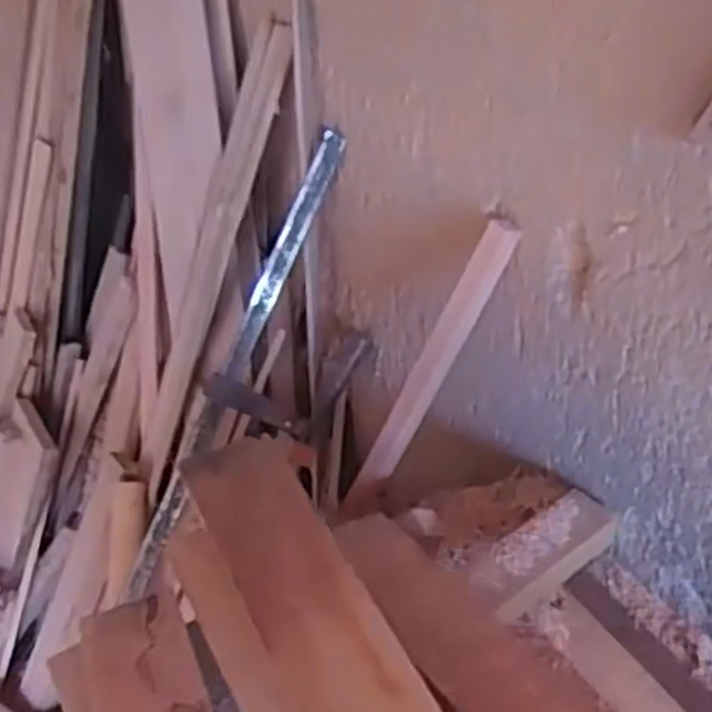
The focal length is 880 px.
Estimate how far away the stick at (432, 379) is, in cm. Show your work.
Edges: (510, 220), (354, 514)
Actual size: about 35.6 cm
Size in pixels = sqrt((510 - 354)^2 + (514 - 220)^2) = 333 px
Distance = focal length * actual size / size in pixels = 880 * 35.6 / 333 = 94.1 cm
